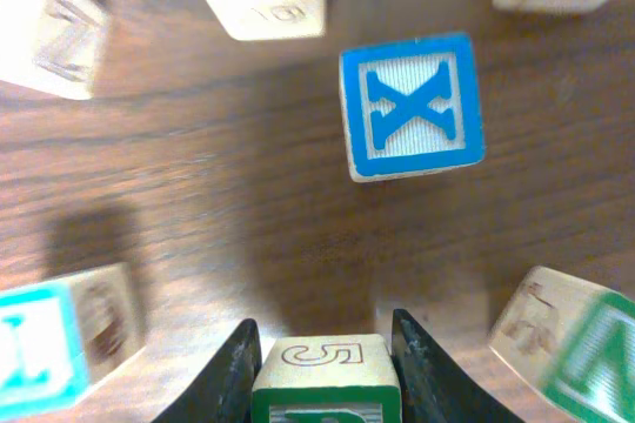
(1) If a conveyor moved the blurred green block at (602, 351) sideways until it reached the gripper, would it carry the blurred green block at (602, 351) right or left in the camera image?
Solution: left
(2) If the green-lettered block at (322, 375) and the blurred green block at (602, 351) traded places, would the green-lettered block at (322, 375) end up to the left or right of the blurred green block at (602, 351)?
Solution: right
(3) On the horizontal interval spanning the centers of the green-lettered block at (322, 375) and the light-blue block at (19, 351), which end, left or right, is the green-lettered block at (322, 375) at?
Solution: right
